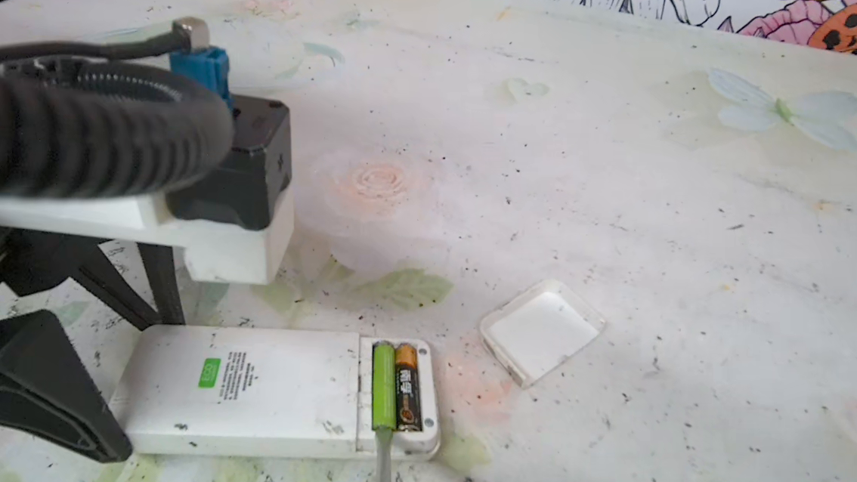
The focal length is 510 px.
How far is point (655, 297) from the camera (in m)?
0.27
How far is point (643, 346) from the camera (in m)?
0.25
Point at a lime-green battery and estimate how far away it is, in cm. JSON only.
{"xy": [385, 356], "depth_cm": 23.0}
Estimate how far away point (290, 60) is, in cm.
45.8
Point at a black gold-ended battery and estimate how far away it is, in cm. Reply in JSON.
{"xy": [409, 403], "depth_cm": 21.6}
